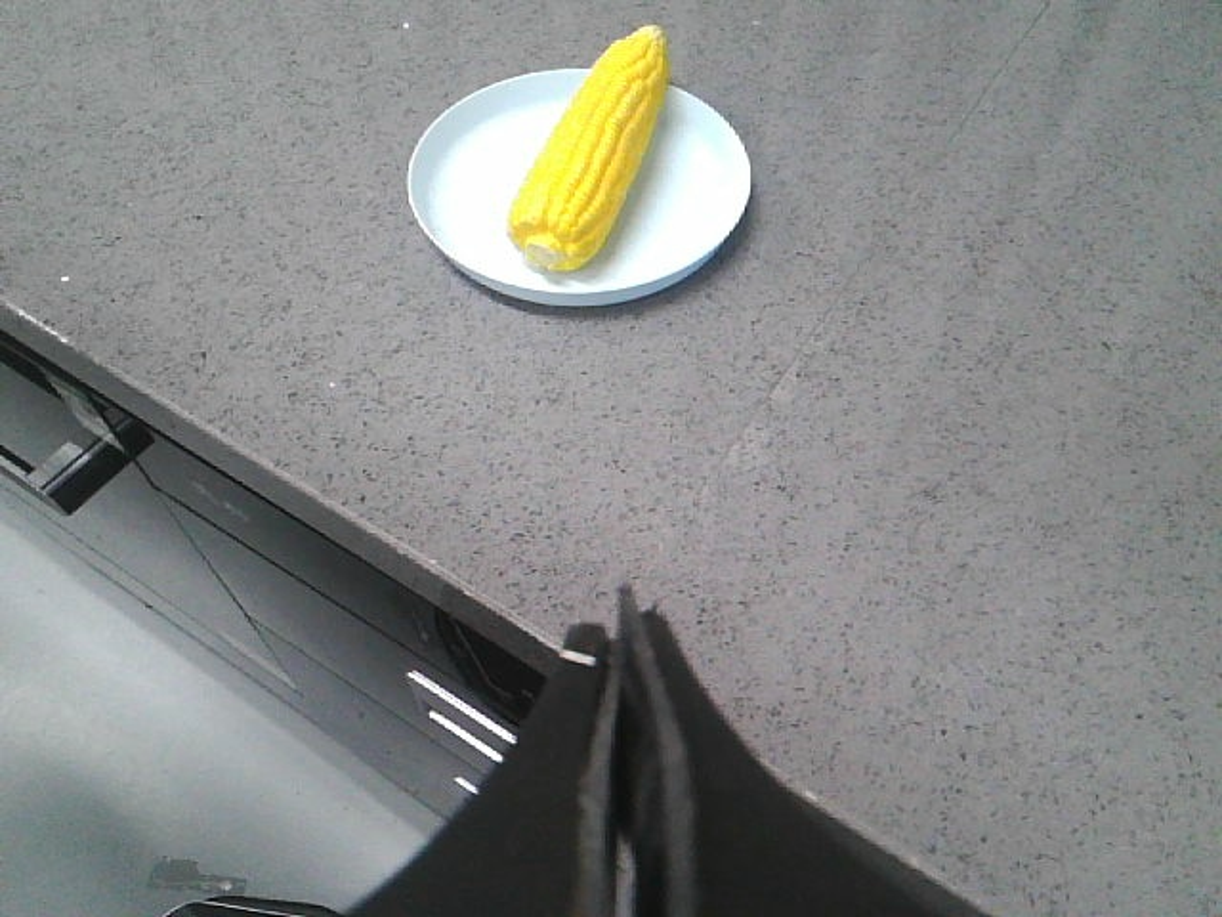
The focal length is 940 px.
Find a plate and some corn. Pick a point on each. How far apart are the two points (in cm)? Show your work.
Plate: pixel (472, 157), depth ~ 53.4 cm
Corn: pixel (575, 190), depth ~ 45.9 cm
Offset across the image ~ 7.2 cm
Depth offset = 53.4 - 45.9 = 7.5 cm
Straight-line distance = sqrt(offset across the image**2 + depth offset**2) = sqrt(7.2**2 + 7.5**2) = 10.4 cm
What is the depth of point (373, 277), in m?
0.49
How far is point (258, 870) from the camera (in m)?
1.12
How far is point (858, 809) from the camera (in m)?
0.33
